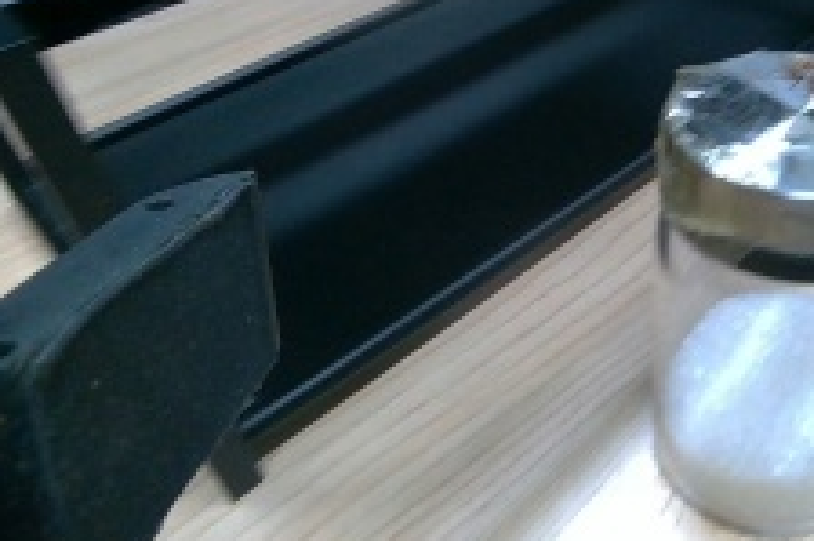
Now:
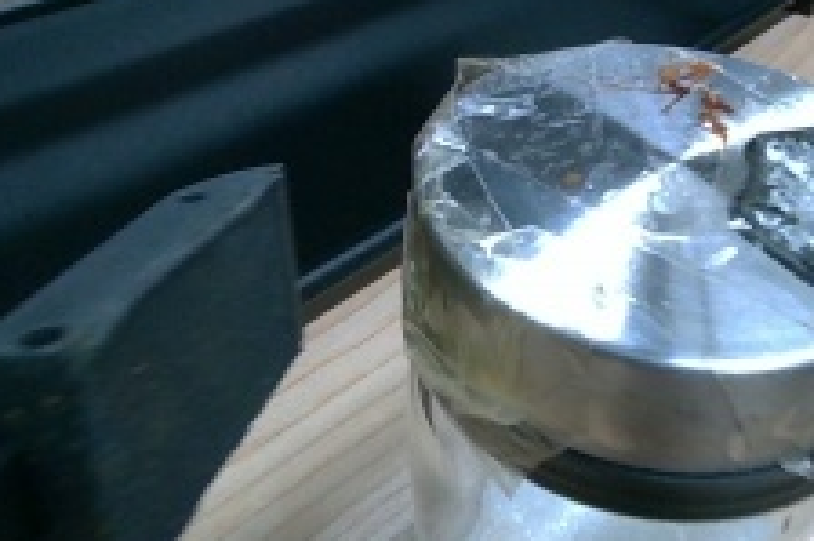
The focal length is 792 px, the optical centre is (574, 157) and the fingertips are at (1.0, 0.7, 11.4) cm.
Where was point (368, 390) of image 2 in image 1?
[589, 301]
